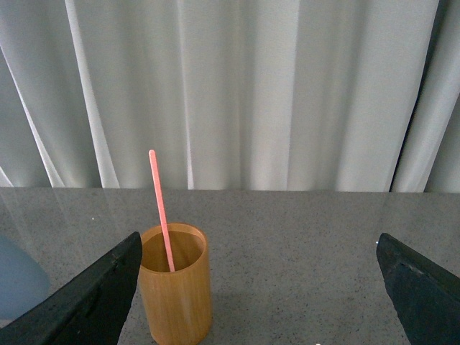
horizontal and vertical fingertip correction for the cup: Left 63mm, then down 184mm.
